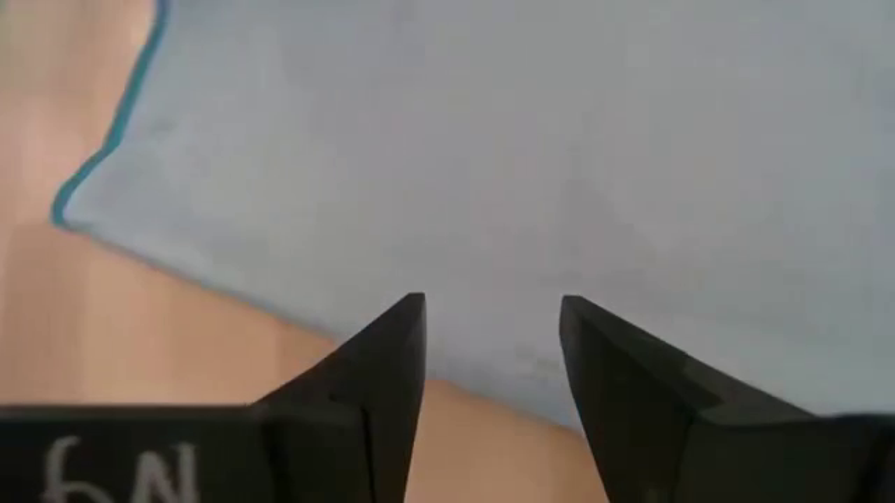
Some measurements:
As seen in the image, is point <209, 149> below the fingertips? no
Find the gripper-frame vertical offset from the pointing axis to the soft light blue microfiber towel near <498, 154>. 3.2 cm up
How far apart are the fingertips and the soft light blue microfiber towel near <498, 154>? approx. 7.5 cm
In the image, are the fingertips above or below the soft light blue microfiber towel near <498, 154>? below
